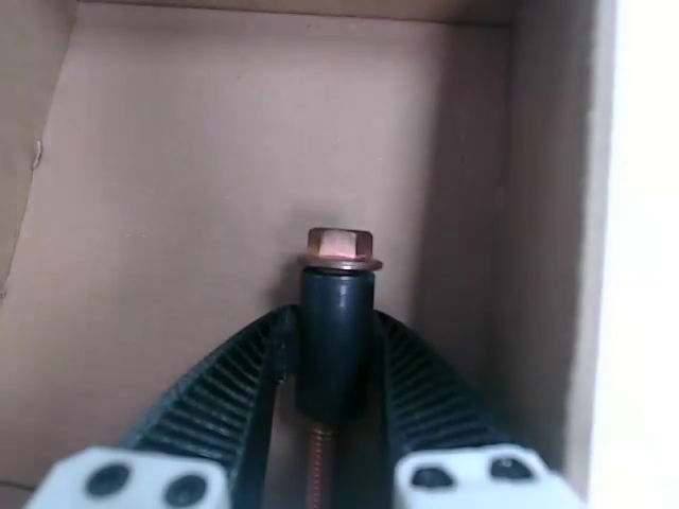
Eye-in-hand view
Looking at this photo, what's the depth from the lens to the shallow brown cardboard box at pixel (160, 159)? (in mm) 173 mm
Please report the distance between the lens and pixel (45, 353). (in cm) 16.3 cm
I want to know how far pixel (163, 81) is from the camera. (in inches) 7.0 in
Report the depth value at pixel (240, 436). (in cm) 8.9 cm
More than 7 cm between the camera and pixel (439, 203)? Yep
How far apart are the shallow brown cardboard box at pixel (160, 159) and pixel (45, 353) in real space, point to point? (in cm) 7.7 cm
